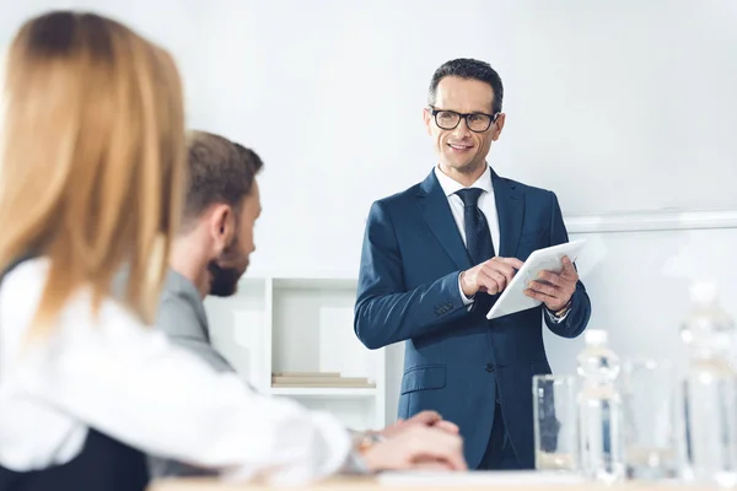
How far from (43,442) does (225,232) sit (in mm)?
540

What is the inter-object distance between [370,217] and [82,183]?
1.65 m

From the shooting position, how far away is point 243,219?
5.44 feet

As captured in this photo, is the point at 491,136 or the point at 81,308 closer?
the point at 81,308

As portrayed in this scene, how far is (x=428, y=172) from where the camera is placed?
3.50 m

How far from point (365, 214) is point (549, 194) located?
869 mm

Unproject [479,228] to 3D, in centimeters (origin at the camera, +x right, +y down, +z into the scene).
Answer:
(30, -5, 274)

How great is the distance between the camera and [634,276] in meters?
3.32

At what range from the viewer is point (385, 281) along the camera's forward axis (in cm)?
266

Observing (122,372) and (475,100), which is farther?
(475,100)

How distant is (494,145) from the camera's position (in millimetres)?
3439

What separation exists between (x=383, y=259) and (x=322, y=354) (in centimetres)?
90

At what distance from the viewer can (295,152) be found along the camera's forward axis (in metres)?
3.60

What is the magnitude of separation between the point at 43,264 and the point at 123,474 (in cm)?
27

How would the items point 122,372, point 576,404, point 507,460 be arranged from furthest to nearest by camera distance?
point 507,460
point 576,404
point 122,372

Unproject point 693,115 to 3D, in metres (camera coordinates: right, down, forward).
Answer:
(1.09, -0.44, 3.37)

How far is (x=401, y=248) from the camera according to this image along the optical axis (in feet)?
8.95

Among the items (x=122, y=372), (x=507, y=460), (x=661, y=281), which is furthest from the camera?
(x=661, y=281)

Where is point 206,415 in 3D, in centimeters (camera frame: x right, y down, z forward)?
(-18, 19, 110)

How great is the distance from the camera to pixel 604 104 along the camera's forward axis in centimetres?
344

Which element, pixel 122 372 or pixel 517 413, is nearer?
pixel 122 372

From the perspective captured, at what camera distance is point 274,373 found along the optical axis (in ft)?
11.0

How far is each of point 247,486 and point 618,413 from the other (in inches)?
21.9
